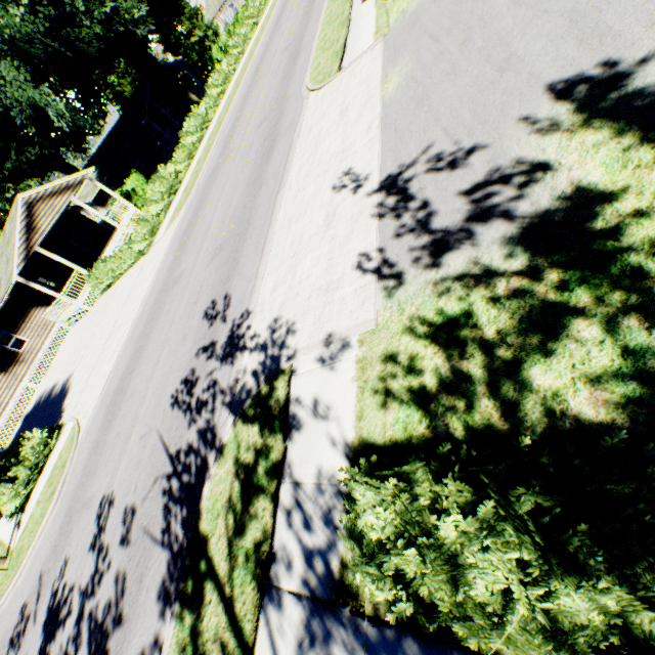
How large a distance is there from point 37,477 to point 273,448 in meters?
14.4

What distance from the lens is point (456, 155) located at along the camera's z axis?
5.43 meters

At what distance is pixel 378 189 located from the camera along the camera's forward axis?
648cm

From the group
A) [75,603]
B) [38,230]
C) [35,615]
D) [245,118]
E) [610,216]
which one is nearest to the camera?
[610,216]

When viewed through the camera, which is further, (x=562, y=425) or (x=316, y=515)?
(x=316, y=515)

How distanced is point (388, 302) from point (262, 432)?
2942mm

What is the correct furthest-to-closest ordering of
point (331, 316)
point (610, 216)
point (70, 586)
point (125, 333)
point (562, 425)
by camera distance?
point (125, 333) → point (70, 586) → point (331, 316) → point (610, 216) → point (562, 425)

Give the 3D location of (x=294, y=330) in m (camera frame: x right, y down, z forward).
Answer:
(-0.63, 0.05, 6.18)

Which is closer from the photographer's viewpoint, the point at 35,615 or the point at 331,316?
the point at 331,316

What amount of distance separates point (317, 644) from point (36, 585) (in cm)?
1024

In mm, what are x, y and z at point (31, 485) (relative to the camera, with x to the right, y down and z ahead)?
(-11662, 6224, 12891)

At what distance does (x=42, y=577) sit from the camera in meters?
8.84

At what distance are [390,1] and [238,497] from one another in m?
15.2

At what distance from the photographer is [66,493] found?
34.9ft

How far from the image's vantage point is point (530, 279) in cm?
370

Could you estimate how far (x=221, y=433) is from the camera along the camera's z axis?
20.7 feet

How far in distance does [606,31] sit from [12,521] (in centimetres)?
2174

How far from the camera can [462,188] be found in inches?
198

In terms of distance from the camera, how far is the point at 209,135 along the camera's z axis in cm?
2361

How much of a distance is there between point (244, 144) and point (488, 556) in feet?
58.0

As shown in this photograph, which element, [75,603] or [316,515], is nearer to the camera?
[316,515]

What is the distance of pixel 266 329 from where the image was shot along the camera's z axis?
22.5 feet

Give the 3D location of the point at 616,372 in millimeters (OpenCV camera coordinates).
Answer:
(2514, 387, 2848)
